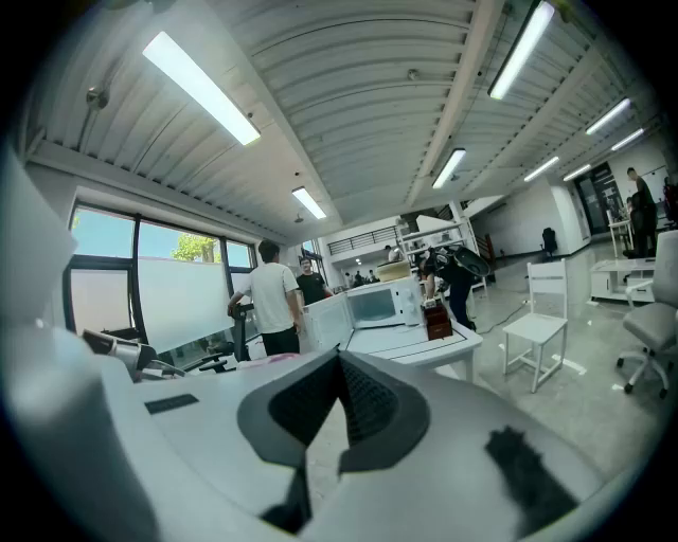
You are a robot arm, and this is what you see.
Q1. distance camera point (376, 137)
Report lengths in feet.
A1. I'd say 5.7 ft.

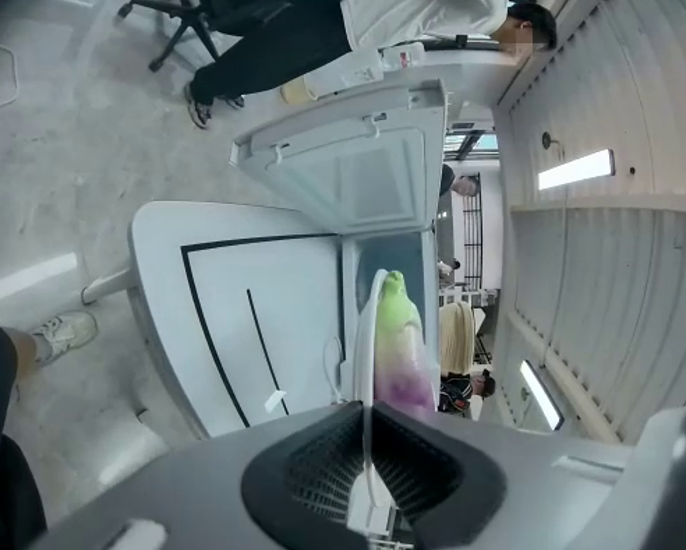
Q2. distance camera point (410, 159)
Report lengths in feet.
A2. I'd say 0.8 ft.

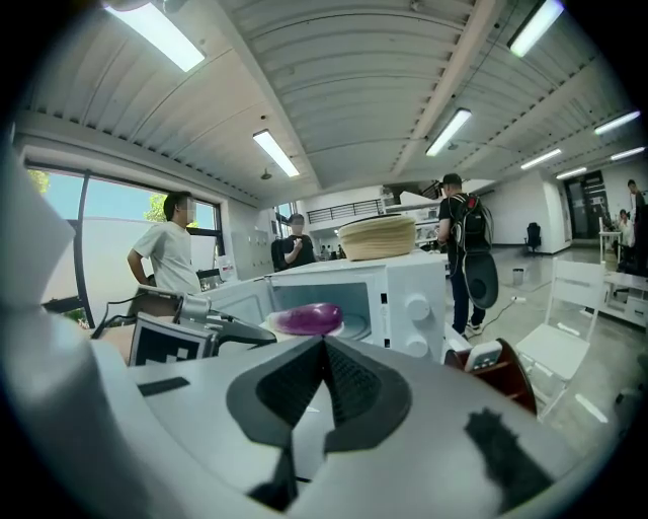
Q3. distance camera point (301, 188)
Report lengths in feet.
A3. I'd say 11.9 ft.

